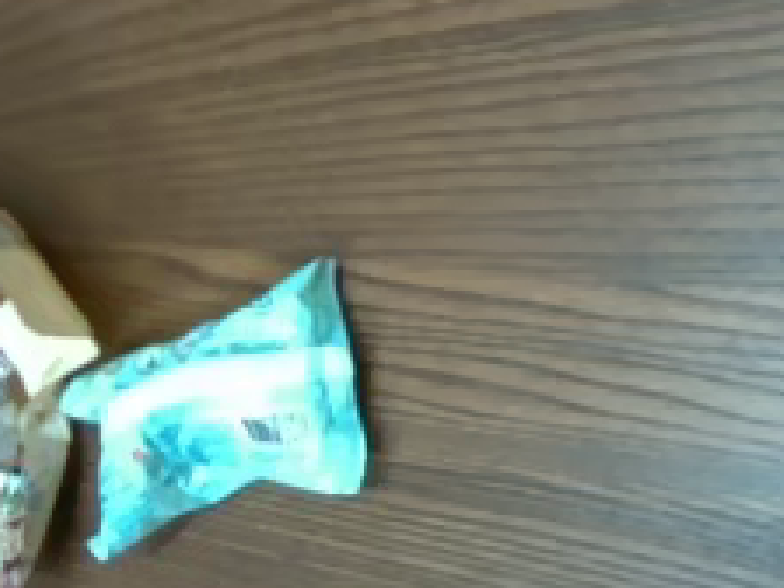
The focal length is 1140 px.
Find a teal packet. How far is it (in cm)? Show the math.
Location: (225, 407)
Opposite edges: (103, 439), (353, 372)
Size in the image = √((353 - 103)² + (439 - 372)²) = 259 px
True size ≈ 9.5 cm
Distance from the camera = focal length · true size / size in the image = 1140 · 9.5 / 259 = 41.8 cm
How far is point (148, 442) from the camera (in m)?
0.411
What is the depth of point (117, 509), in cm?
41.4
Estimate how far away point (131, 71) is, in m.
0.489
